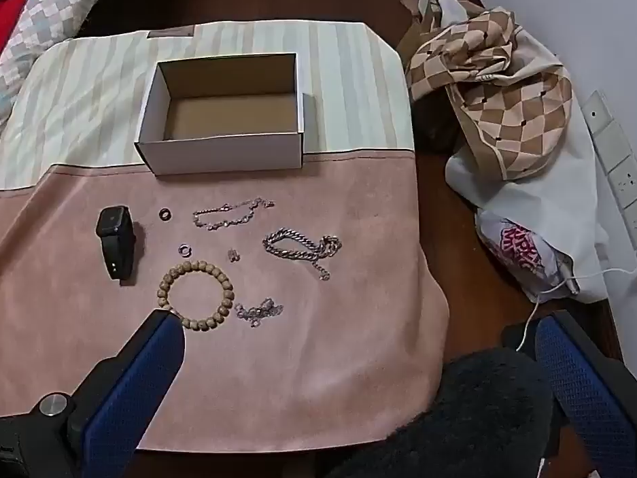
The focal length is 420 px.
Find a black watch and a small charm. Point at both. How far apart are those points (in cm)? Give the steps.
Black watch: at (115, 220), depth: about 37.5 cm
Small charm: at (266, 309), depth: about 39.9 cm
Difference across the image: about 17.8 cm
Depth difference = 39.9 - 37.5 = 2.4 cm
Straight-line distance = sqrt(difference across the image^2 + depth difference^2) = sqrt(17.8^2 + 2.4^2) = 18.0 cm
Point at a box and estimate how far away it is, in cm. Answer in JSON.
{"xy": [213, 113], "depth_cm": 50.3}
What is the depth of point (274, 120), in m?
0.51
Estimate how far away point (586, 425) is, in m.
0.08
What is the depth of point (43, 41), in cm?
54.2
